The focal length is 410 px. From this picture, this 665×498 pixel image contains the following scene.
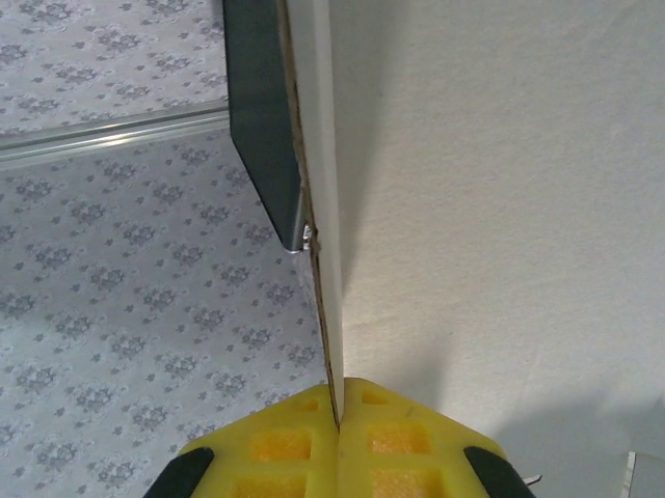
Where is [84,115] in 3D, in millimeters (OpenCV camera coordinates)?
(-402, -216, 648)

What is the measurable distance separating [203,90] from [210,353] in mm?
451

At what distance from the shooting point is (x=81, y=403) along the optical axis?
2.001ft

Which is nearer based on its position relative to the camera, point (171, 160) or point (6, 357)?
point (6, 357)

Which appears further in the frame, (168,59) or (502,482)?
(168,59)

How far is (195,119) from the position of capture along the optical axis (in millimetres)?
741

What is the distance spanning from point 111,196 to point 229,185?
0.649ft

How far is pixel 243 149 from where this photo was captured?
49.6cm

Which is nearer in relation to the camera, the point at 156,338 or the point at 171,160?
the point at 156,338

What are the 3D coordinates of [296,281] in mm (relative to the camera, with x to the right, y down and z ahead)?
(-68, 59, 746)

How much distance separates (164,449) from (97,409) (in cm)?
12.0

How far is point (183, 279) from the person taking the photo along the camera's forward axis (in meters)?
0.692

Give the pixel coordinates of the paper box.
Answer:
[499, 206]

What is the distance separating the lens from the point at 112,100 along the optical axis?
2.090ft

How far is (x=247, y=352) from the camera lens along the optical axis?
695 mm

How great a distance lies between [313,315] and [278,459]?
672 mm

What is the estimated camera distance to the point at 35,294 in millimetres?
624

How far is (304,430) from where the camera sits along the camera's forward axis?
0.071 meters
